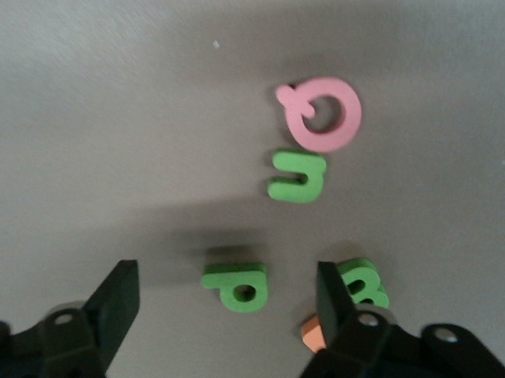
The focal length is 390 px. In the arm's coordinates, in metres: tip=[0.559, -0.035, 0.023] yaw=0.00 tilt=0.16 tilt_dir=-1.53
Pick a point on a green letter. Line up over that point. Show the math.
Green letter: at (239, 285)
Spot straight below the gripper: (229, 253)
Error right in the image ≈ 0.004 m
Error up in the image ≈ -0.017 m
Image right, in the arm's axes = (cos(yaw), sin(yaw)) = (cos(0.00), sin(0.00)) = (1.000, 0.000)
Image up, in the arm's axes = (-sin(yaw), cos(yaw)) = (0.000, 1.000)
Move = error right × image right + error up × image up = 0.004 × (1.000, 0.000) + (-0.017) × (0.000, 1.000) = (0.004, -0.017) m
New position = tip + move = (0.559, -0.035) + (0.004, -0.017) = (0.563, -0.052) m
Length of the move = √(0.004² + (-0.017)²) = 0.017 m
Lined up before the move (within 0.02 m)? 0.017 < 0.02, so yes
